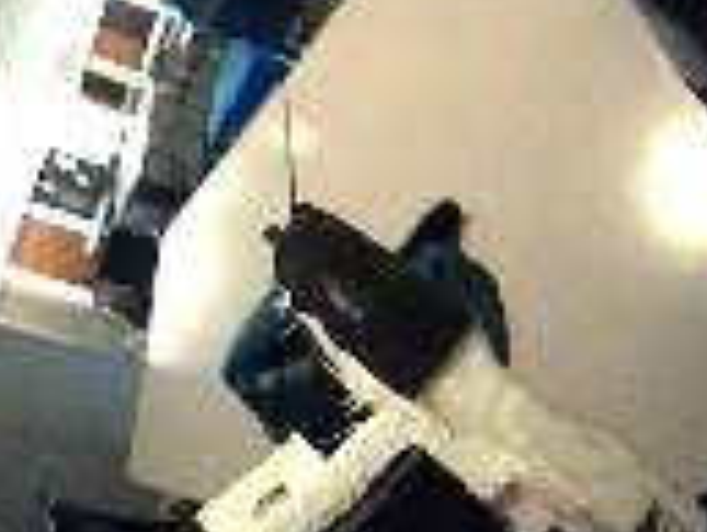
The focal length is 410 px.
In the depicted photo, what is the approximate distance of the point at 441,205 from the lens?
1.391ft

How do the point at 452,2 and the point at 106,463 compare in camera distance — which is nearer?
the point at 452,2

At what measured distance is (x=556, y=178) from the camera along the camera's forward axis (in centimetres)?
36.3

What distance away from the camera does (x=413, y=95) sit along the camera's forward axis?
53.0 centimetres

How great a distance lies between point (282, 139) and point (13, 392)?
6.599 feet

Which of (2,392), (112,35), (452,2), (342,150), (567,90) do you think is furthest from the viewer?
(112,35)

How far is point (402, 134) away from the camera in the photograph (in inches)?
21.18

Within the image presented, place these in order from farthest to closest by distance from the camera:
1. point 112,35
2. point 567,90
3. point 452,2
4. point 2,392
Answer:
point 112,35 → point 2,392 → point 452,2 → point 567,90

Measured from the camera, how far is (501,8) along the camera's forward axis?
42.0 centimetres

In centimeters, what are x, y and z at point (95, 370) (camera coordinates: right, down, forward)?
(-130.0, 64.0, 198.0)

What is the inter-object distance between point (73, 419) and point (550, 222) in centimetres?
235.1

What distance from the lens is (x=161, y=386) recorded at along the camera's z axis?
3.468 feet

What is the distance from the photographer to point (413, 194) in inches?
19.96

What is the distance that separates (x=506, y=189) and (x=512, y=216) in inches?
1.09

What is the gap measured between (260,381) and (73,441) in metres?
2.176

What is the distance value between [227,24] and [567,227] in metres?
1.763

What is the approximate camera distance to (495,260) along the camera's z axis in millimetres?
404

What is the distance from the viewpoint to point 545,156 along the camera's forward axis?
0.374m

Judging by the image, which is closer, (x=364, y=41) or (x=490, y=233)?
(x=490, y=233)

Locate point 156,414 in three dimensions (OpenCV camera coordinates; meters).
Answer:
(-0.482, 0.419, 1.032)

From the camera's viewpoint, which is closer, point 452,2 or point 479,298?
point 479,298

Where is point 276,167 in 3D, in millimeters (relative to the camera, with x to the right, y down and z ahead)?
(-147, -193, 813)

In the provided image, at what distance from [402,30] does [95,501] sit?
100.49 inches
